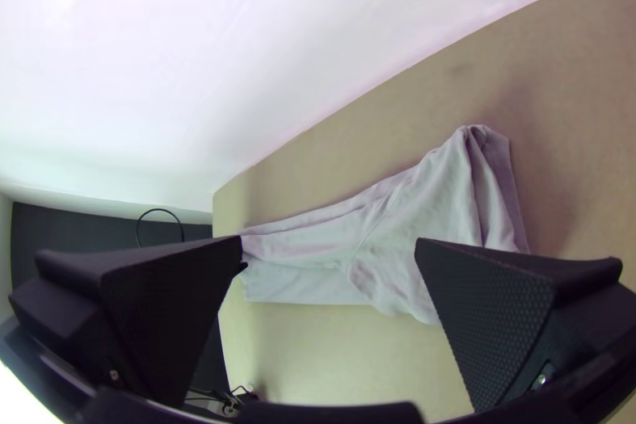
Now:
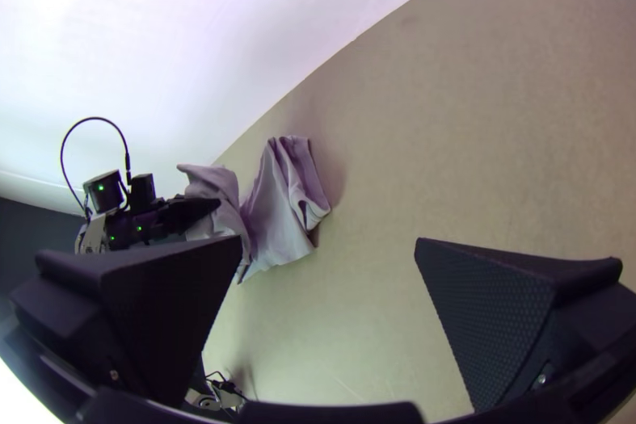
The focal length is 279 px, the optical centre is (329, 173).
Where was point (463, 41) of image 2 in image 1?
[526, 118]
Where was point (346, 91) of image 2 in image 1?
[379, 146]
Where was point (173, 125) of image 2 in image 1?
[186, 151]
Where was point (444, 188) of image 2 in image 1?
hidden
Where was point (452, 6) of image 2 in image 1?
[515, 61]
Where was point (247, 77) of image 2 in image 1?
[264, 110]
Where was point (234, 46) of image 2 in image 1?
[247, 81]
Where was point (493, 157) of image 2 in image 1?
hidden
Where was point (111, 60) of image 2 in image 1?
[108, 98]
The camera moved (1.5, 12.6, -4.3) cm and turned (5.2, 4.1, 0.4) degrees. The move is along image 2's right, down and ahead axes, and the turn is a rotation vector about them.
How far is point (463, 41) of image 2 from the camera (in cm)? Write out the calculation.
In image 1: (526, 118)
Lens distortion: too large to triangulate
Depth by eye: about 28.1 cm
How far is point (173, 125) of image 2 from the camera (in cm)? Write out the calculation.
In image 1: (186, 151)
Lens distortion: too large to triangulate
Depth by eye: about 62.4 cm
